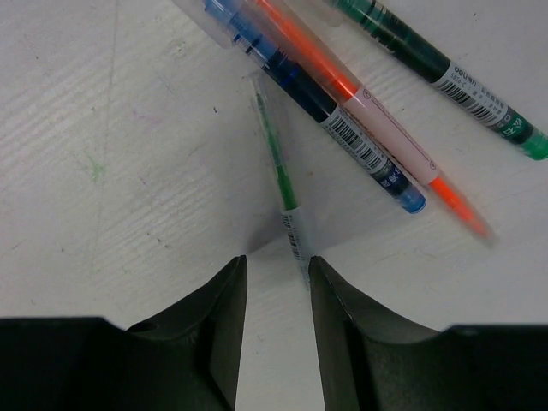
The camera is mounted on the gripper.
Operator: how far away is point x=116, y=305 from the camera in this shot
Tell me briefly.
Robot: The z-distance from the camera to point x=116, y=305 is 17.0 centimeters.
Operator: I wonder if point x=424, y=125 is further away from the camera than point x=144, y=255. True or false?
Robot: False
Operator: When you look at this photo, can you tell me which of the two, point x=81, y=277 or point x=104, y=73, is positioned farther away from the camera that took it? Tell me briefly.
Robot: Of the two, point x=81, y=277 and point x=104, y=73, the farther is point x=81, y=277.
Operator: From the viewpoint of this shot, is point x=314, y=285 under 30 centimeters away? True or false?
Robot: True
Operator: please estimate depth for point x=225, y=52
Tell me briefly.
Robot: Relative to the camera, point x=225, y=52 sits at a depth of 11.5 centimeters.
